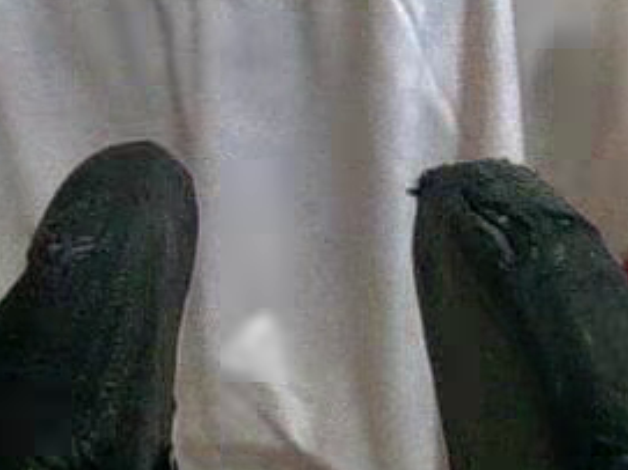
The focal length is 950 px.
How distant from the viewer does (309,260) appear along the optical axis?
36.9 cm

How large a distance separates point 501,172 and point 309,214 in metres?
0.264

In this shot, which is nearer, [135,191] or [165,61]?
[135,191]

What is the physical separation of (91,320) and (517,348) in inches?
1.24

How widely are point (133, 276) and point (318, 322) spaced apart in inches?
12.59

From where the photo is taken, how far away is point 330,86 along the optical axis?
0.310 metres

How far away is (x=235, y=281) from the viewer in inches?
15.57

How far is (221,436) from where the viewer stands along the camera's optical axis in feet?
1.550

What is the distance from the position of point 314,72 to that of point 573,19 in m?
0.301

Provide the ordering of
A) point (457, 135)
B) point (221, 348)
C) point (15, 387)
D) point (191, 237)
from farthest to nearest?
1. point (221, 348)
2. point (457, 135)
3. point (191, 237)
4. point (15, 387)

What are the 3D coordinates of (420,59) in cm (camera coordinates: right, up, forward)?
(3.3, 5.4, 28.8)

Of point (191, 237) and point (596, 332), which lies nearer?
point (596, 332)

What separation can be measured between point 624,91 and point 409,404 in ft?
0.921

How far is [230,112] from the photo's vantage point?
0.333 metres

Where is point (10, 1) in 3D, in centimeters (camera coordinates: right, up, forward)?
(-11.8, 9.0, 35.0)

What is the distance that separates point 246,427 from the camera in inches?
18.09

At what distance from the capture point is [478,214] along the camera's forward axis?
0.082m

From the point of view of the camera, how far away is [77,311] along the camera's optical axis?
0.228 ft

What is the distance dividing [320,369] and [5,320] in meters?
0.348

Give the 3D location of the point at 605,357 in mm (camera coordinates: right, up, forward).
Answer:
(20, -8, 68)

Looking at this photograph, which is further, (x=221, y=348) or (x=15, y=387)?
(x=221, y=348)

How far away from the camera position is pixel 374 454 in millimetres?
424

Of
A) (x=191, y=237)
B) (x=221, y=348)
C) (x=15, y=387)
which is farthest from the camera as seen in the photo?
(x=221, y=348)
